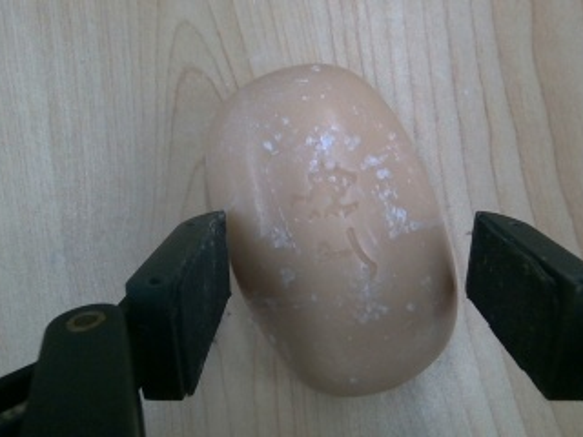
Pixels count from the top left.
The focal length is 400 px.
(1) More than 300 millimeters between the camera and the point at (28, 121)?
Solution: no
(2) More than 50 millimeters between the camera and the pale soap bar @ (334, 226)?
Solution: yes
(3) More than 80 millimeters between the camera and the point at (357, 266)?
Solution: yes
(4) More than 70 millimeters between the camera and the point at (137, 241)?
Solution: yes
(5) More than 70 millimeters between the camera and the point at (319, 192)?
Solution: yes
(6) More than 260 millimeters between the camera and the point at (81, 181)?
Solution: no
